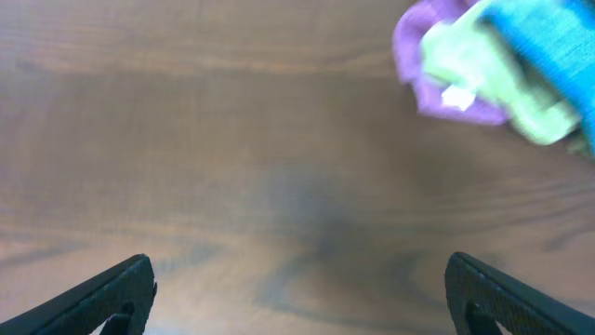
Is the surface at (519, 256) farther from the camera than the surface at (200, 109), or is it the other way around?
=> the surface at (200, 109)
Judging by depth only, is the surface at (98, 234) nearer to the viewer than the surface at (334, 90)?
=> yes
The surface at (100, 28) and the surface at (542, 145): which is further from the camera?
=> the surface at (100, 28)
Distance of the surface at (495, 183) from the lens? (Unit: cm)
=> 26.5 cm
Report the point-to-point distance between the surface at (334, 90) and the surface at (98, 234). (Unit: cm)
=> 24.6 cm
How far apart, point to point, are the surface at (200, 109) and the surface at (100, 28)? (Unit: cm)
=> 16.7 cm
